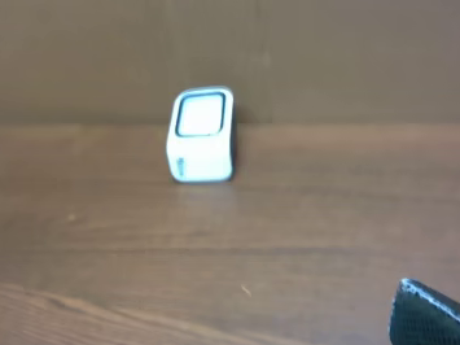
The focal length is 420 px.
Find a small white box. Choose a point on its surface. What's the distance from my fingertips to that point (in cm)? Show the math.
Where the fingertips would meet: pixel (184, 301), depth ≈ 9.5 cm
Small white box: pixel (202, 127), depth ≈ 59.8 cm
Ahead = object depth - fingertip depth = 59.8 - 9.5 = 50.3 cm
Right of the fingertips ≈ 2.5 cm
Down from the fingertips ≈ -6.2 cm
Distance = √(ahead² + right² + down²) = √(50.3² + 2.5² + (-6.2)²) = 50.7 cm
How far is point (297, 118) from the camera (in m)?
0.686
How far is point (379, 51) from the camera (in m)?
0.581
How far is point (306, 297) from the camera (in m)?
0.416
